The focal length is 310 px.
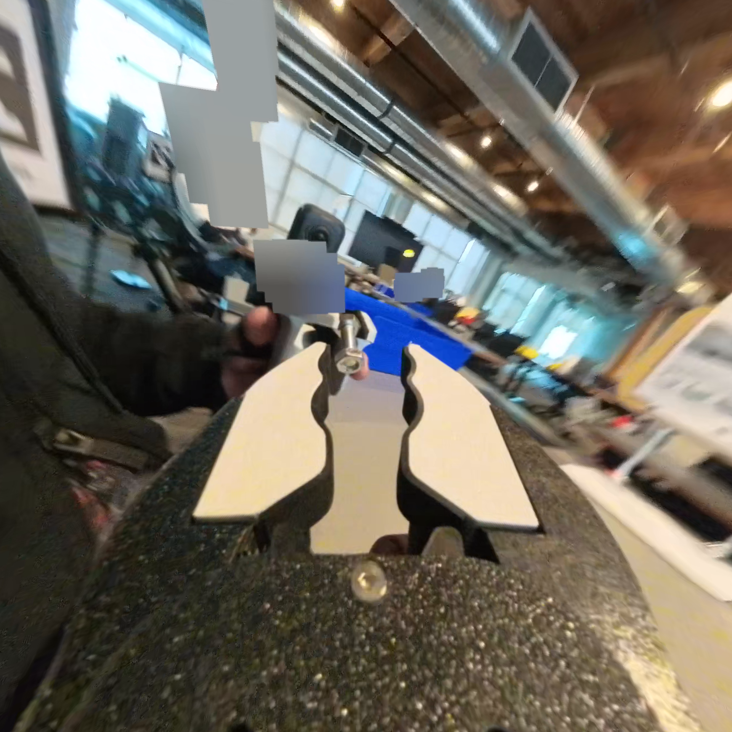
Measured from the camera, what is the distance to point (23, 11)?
1.409 feet

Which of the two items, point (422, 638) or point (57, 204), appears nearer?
point (422, 638)

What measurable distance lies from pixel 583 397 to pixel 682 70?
312.6 centimetres

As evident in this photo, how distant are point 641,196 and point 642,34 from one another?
2568 millimetres

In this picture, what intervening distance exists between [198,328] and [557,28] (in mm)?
4196

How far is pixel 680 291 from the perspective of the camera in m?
4.69

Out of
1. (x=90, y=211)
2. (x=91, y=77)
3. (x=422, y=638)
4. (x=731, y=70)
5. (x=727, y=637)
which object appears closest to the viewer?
(x=422, y=638)

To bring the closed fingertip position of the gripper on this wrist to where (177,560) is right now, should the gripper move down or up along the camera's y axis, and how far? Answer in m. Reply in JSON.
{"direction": "down", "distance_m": 0.045}

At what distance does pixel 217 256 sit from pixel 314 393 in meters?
2.11

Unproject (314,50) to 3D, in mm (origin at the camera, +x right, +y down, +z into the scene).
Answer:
(-601, -3695, 3602)

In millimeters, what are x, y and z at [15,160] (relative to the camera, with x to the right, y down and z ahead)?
(-503, -295, 440)

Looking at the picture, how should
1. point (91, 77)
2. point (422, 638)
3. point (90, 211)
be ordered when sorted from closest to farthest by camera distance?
point (422, 638) < point (90, 211) < point (91, 77)

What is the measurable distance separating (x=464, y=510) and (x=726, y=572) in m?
0.66

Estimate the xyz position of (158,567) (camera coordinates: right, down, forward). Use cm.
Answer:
(-3.6, 3.5, 5.3)

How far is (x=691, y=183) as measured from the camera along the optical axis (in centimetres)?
372.1

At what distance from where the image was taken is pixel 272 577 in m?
0.05

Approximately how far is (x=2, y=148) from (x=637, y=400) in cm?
107.7

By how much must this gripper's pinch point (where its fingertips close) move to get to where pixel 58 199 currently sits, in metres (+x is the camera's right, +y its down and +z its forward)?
(-0.495, -0.258, 0.352)

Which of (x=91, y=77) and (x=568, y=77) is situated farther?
(x=91, y=77)

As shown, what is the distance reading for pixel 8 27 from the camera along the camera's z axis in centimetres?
41.7

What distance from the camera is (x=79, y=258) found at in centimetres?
247.7

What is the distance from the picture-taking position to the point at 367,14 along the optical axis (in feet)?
11.49

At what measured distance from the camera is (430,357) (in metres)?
0.11

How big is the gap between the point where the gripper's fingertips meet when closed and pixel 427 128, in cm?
549.0

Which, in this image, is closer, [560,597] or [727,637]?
[560,597]

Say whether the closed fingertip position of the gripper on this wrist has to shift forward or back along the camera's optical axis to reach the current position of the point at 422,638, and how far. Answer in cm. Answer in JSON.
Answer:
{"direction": "back", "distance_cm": 10.0}

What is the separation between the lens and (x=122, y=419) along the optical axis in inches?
6.37
